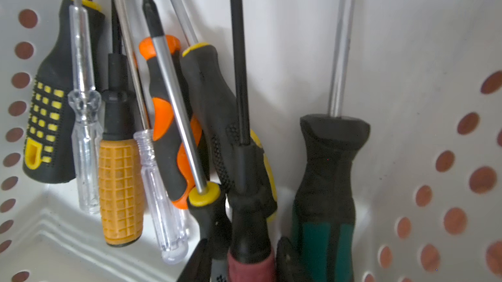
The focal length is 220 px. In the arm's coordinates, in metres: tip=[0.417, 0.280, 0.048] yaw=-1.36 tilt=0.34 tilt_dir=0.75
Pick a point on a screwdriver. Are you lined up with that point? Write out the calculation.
Screwdriver: pixel (334, 134)
Where the gripper would land: (242, 251)
Error right in the image: about 0.037 m
Error up in the image: about 0.048 m
Image right, in the arm's axes = (cos(yaw), sin(yaw)) = (cos(-1.36), sin(-1.36)) = (0.209, -0.978)
Image up, in the arm's axes = (-sin(yaw), cos(yaw)) = (0.978, 0.209)
Move = error right * image right + error up * image up = 0.037 * (0.209, -0.978) + 0.048 * (0.978, 0.209) = (0.055, -0.026) m
Goal = tip + move = (0.417, 0.280) + (0.055, -0.026) = (0.472, 0.254) m
Distance to move = sqrt(0.055^2 + (-0.026)^2) = 0.061 m
Lined up (within 0.02 m)? 0.061 >= 0.02, so no
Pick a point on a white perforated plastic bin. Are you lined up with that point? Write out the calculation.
White perforated plastic bin: pixel (458, 75)
Where the gripper would land: (242, 251)
Error right in the image: about 0.089 m
Error up in the image: about 0.070 m
Image right, in the arm's axes = (cos(yaw), sin(yaw)) = (cos(-1.36), sin(-1.36)) = (0.209, -0.978)
Image up, in the arm's axes = (-sin(yaw), cos(yaw)) = (0.978, 0.209)
Move = error right * image right + error up * image up = 0.089 * (0.209, -0.978) + 0.070 * (0.978, 0.209) = (0.087, -0.072) m
Goal = tip + move = (0.417, 0.280) + (0.087, -0.072) = (0.504, 0.208) m
Distance to move = sqrt(0.087^2 + (-0.072)^2) = 0.113 m
Lined up (within 0.02 m)? 0.113 >= 0.02, so no
